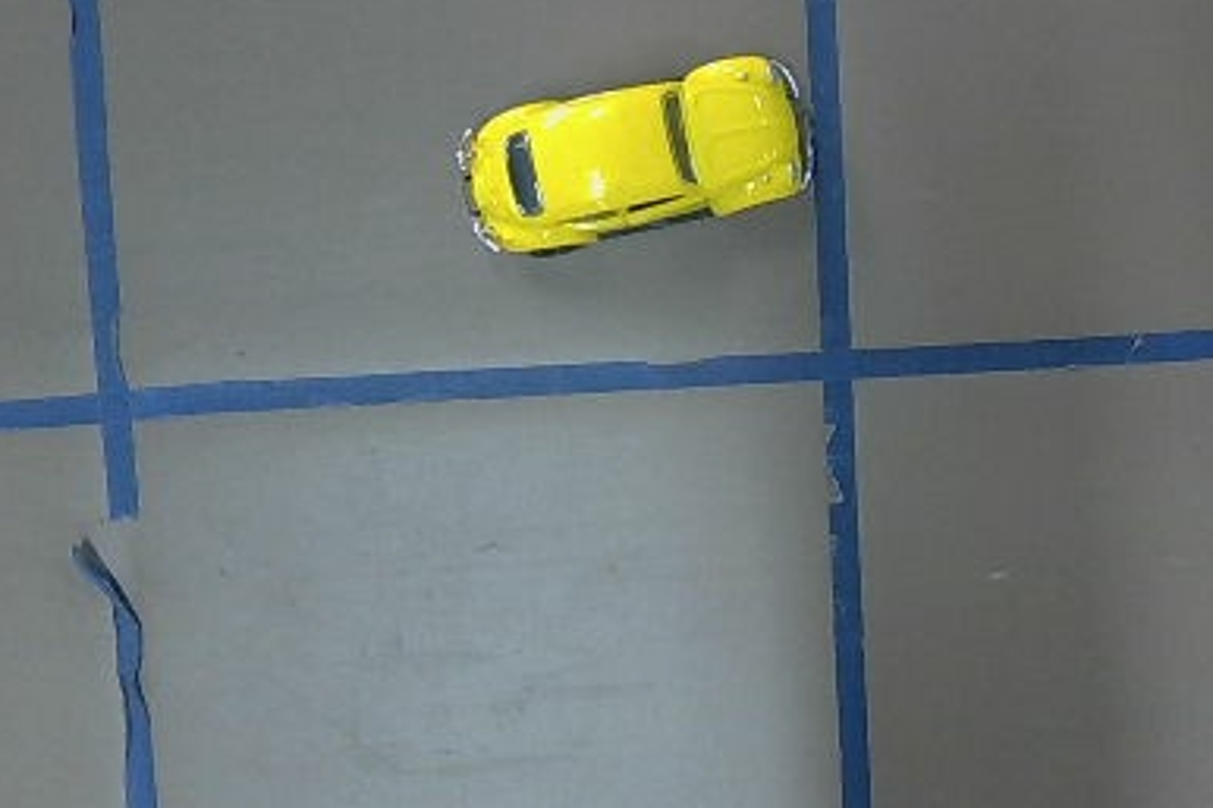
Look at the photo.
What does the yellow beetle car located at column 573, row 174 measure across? That'd be about 4.3 centimetres.
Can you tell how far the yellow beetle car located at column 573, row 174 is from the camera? Somewhere near 45.4 centimetres.
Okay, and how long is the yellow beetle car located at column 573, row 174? Estimated 11.3 centimetres.
